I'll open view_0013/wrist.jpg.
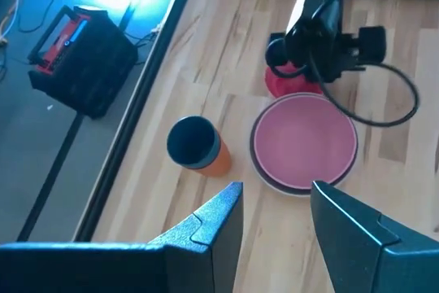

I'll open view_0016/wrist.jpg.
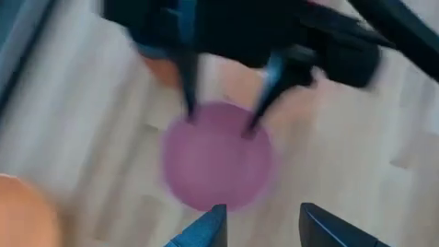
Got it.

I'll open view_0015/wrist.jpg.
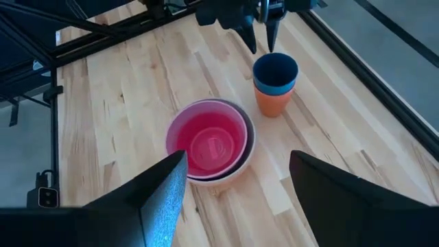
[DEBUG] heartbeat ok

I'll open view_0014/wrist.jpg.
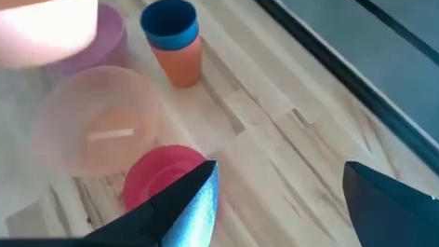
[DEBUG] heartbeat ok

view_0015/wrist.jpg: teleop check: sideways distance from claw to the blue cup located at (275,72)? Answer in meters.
0.099 meters right or so.
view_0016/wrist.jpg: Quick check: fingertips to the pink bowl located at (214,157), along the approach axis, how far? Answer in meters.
Roughly 0.325 meters.
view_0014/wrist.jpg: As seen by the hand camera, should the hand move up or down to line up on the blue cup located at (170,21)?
Head up to aim at the blue cup located at (170,21).
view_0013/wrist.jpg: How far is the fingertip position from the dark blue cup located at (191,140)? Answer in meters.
It's 0.342 meters.
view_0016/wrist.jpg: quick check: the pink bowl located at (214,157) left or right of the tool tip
Looks like left.
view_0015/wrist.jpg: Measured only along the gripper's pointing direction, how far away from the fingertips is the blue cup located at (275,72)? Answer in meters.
0.343 meters.
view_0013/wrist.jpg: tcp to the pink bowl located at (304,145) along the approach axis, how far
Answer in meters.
The pink bowl located at (304,145) is 0.314 meters ahead.
